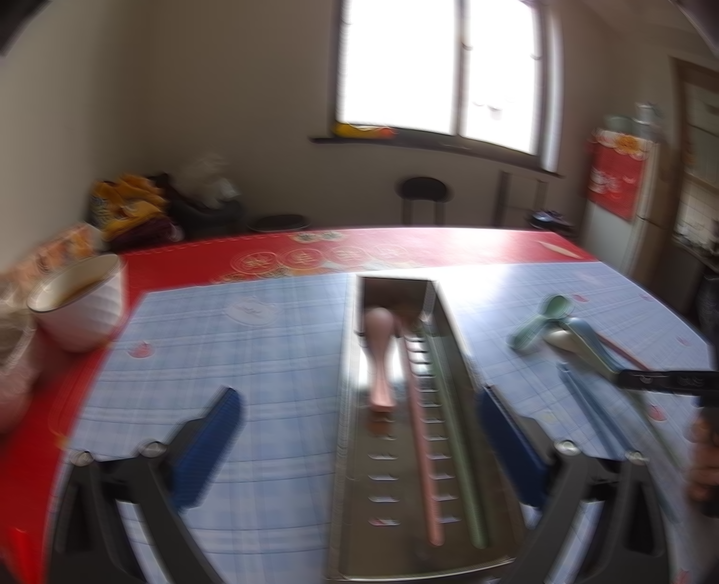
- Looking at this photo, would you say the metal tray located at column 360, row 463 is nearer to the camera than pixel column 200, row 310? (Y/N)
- Y
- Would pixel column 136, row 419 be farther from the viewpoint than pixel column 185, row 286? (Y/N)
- N
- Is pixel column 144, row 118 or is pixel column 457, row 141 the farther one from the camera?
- Pixel column 457, row 141, it's more distant.
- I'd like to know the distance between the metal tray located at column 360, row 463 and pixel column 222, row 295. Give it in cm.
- About 27 cm.
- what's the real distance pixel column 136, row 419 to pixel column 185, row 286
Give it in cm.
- It's about 23 cm.
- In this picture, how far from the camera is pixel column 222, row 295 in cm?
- 34 cm or so.
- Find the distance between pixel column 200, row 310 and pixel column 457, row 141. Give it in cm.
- Straight line: 153 cm.
